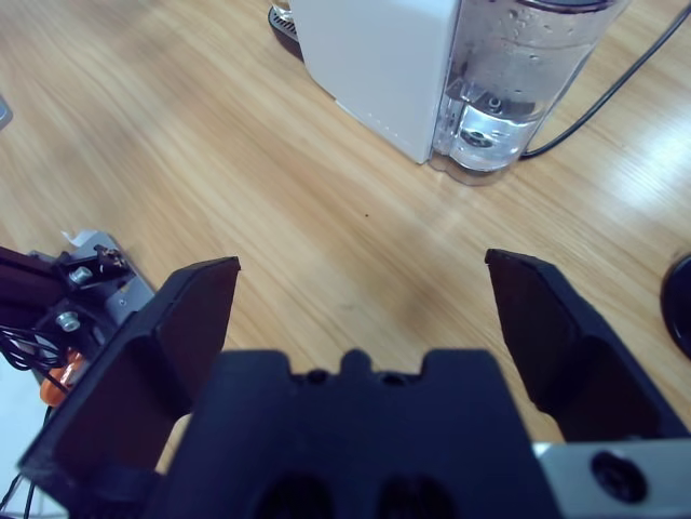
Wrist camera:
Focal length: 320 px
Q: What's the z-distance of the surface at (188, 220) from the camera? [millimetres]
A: 327 millimetres
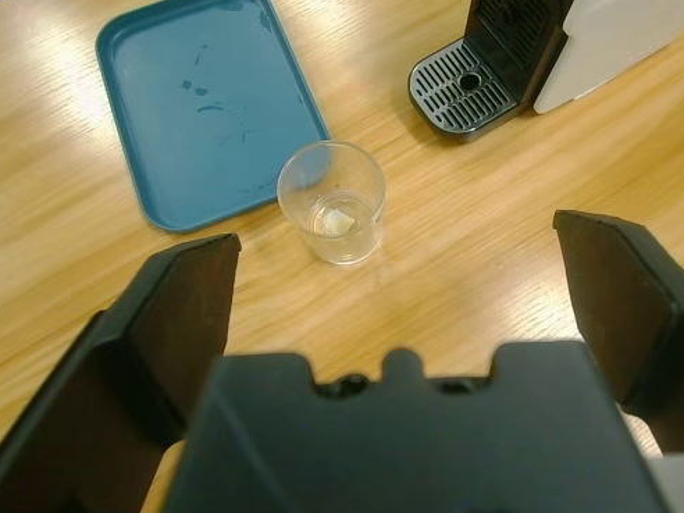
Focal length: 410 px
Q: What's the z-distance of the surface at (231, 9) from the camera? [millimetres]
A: 432 millimetres
